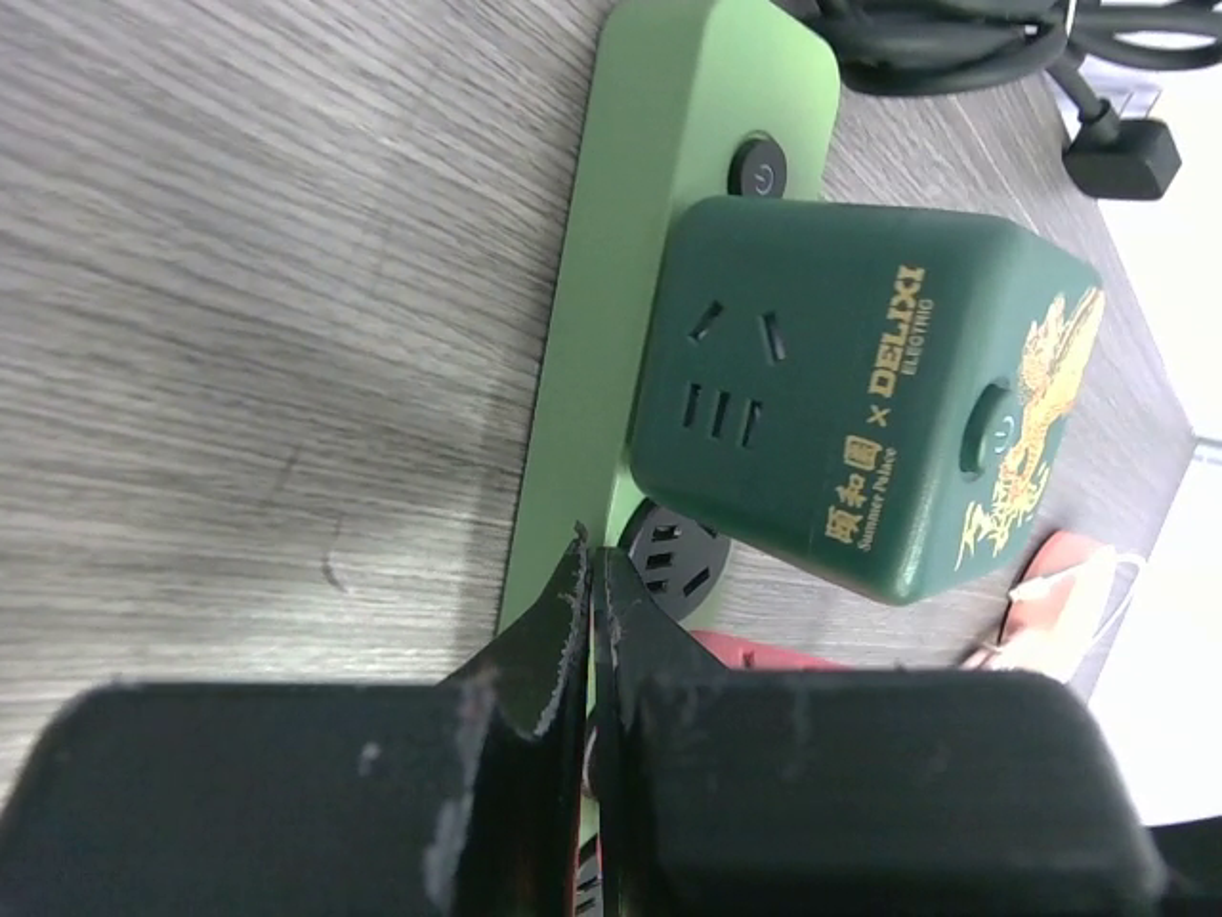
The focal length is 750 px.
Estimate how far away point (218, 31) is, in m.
0.107
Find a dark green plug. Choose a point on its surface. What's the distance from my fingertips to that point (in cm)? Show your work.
Where the fingertips would meet: at (596, 554), depth: about 14.9 cm
Dark green plug: at (863, 371), depth: about 10.9 cm
Ahead = object depth - fingertip depth = 10.9 - 14.9 = -4.0 cm
Right of the fingertips: about 4.0 cm
Down from the fingertips: about -3.1 cm
Distance = sqrt(ahead^2 + right^2 + down^2) = sqrt((-4.0)^2 + 4.0^2 + (-3.1)^2) = 6.5 cm
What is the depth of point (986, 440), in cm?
10.5
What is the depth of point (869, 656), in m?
0.332
